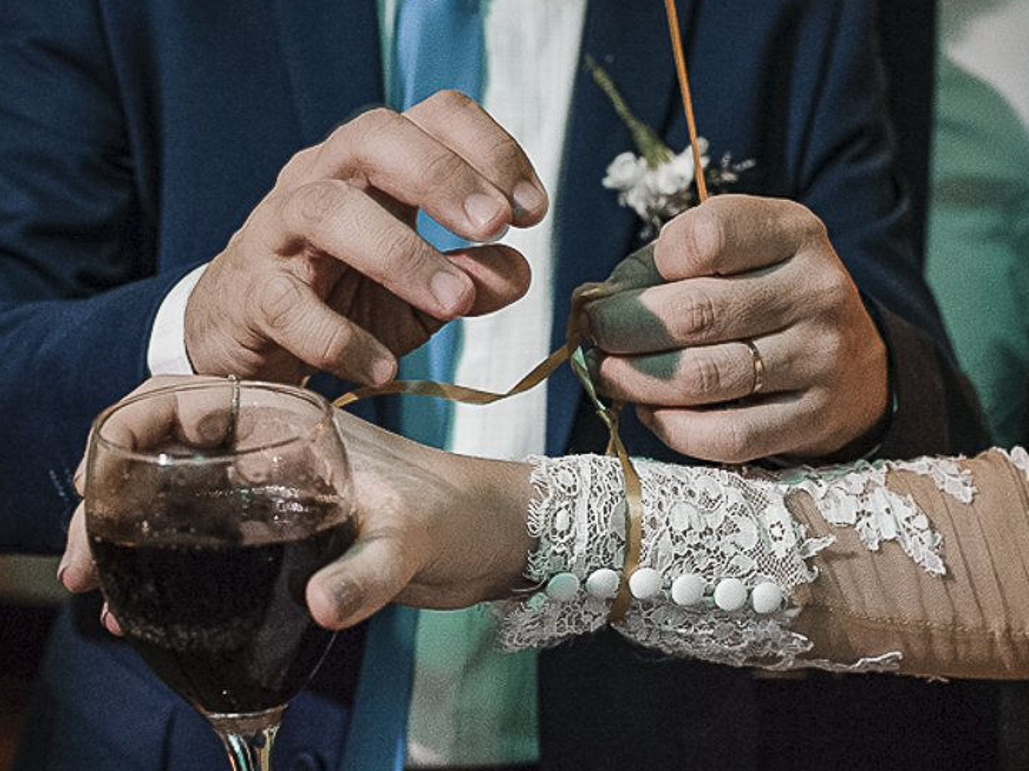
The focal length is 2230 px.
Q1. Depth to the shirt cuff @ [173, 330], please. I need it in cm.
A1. 73

